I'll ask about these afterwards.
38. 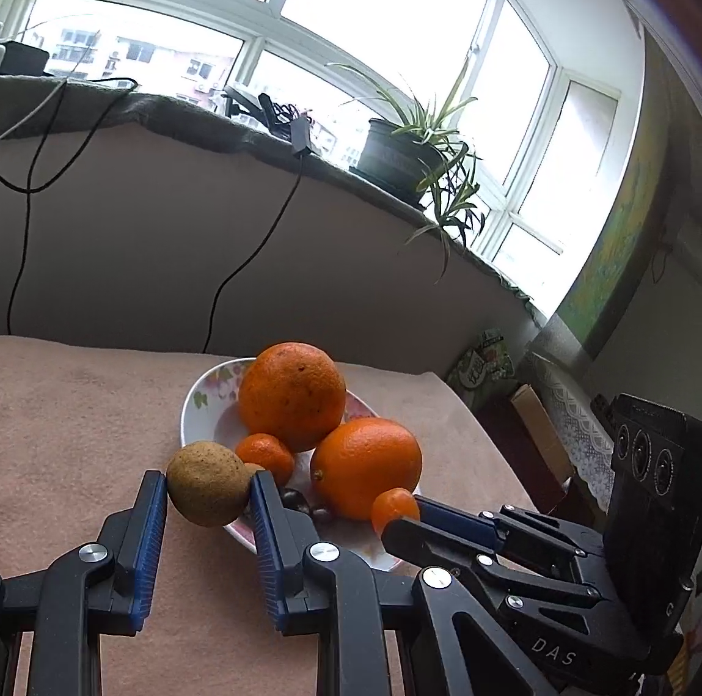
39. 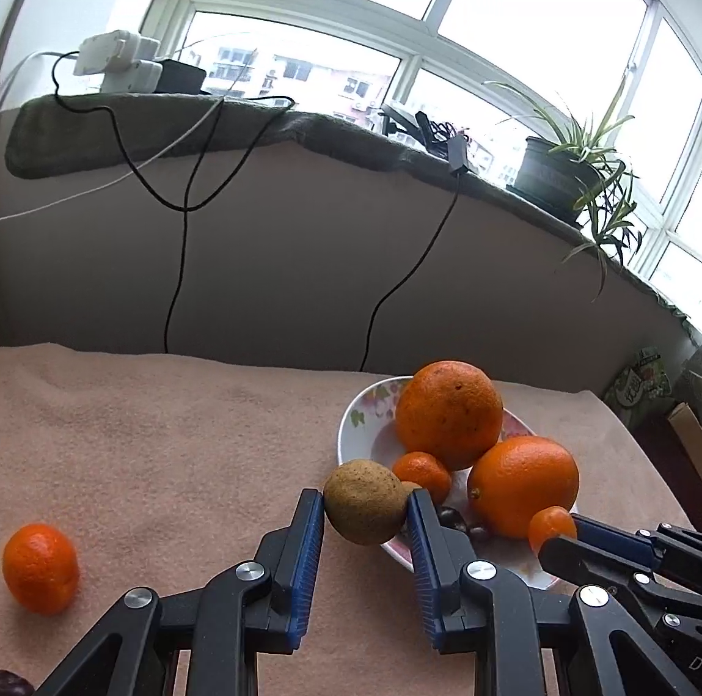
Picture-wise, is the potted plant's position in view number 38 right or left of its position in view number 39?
Left
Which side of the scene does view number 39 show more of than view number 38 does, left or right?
Left
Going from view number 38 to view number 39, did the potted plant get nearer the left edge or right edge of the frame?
Right edge
